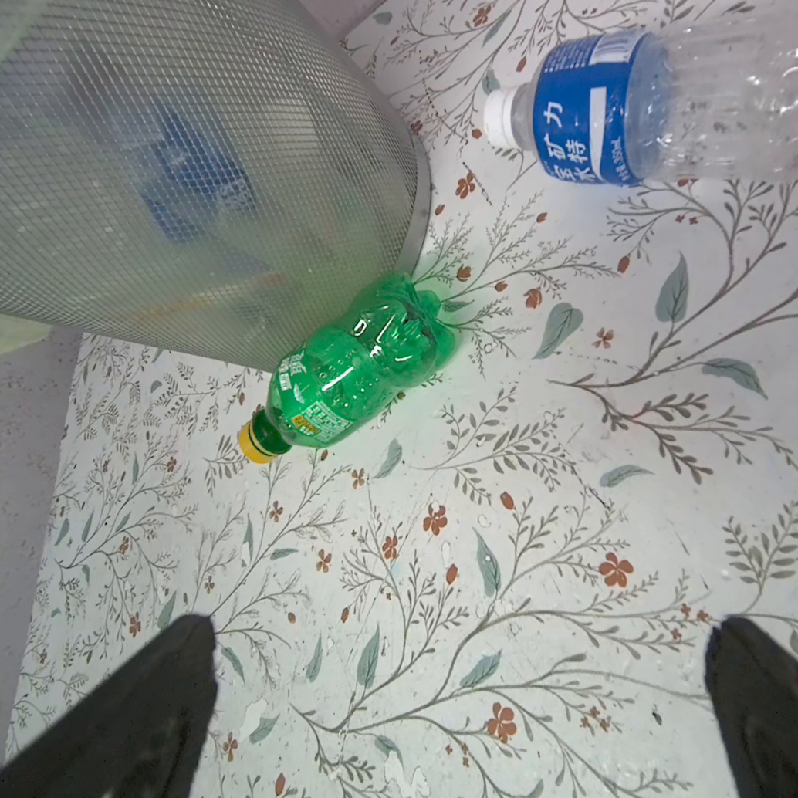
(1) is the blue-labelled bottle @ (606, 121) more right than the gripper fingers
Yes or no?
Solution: Yes.
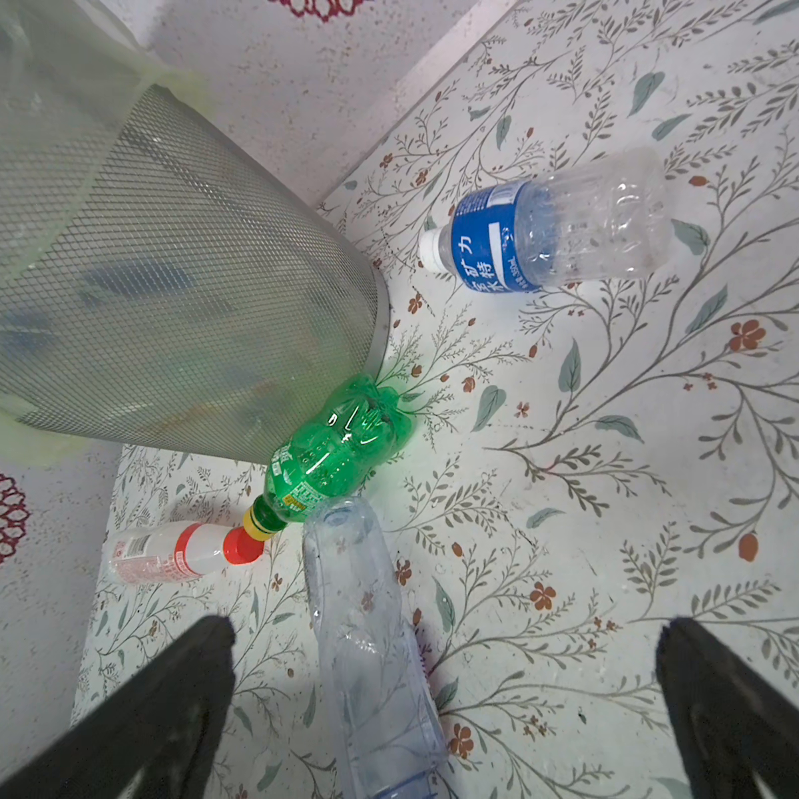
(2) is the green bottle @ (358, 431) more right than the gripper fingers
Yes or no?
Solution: No.
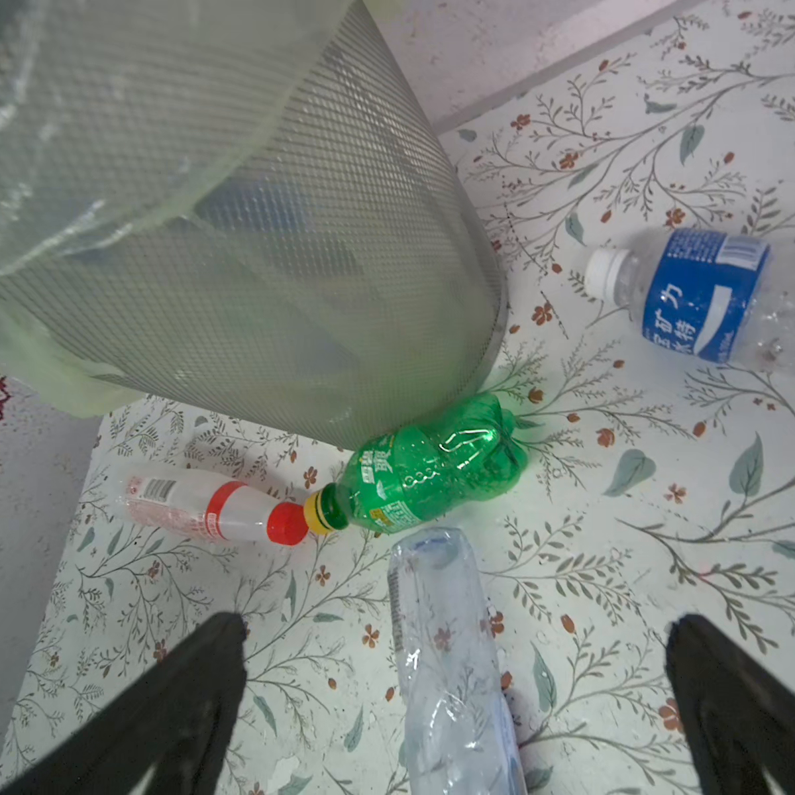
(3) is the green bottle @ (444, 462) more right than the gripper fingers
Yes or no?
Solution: No.
